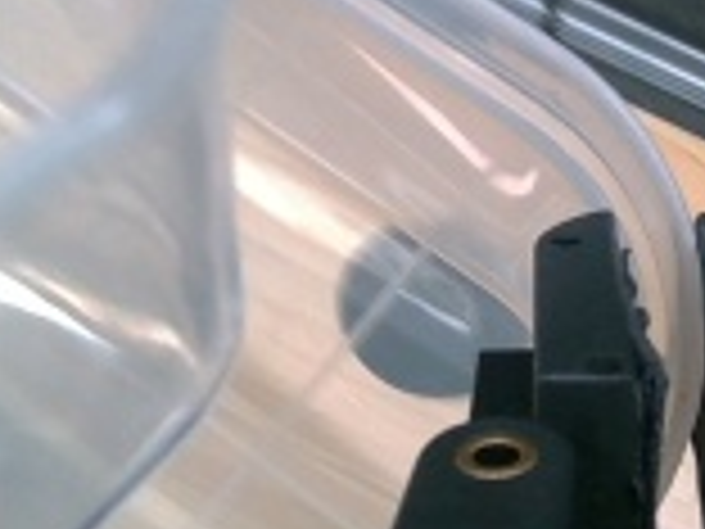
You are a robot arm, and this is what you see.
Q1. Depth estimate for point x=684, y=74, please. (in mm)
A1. 1108 mm

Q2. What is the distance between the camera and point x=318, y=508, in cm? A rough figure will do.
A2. 22 cm

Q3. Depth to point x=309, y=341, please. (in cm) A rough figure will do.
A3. 24 cm

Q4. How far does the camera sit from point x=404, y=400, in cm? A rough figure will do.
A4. 23 cm

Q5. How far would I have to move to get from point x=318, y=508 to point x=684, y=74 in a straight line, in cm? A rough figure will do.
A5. 101 cm

